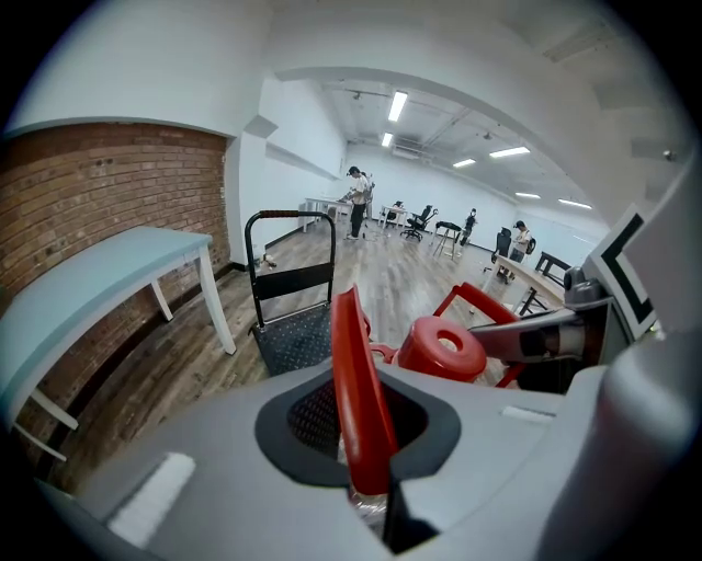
1. farther from camera: the spot at pixel (218,237) than the spot at pixel (389,342)?
A. Yes B. No
A
2. I'd like to know the distance between the spot at pixel (323,248) and the spot at pixel (218,237).
A. 1.60 m B. 1.14 m
A
3. Next: the spot at pixel (295,259) or the spot at pixel (323,248), which is closer to the camera?
A. the spot at pixel (323,248) B. the spot at pixel (295,259)
B
4. Of the spot at pixel (383,339) and the spot at pixel (357,277), which lies nearer to the camera?
A. the spot at pixel (383,339) B. the spot at pixel (357,277)
A
5. Estimate depth: the spot at pixel (402,335).
A. 3.13 m B. 1.27 m C. 4.92 m D. 1.99 m
B
6. Length of the straight line joining the spot at pixel (402,335) and the spot at pixel (389,342)?
A. 0.09 m B. 0.14 m
B
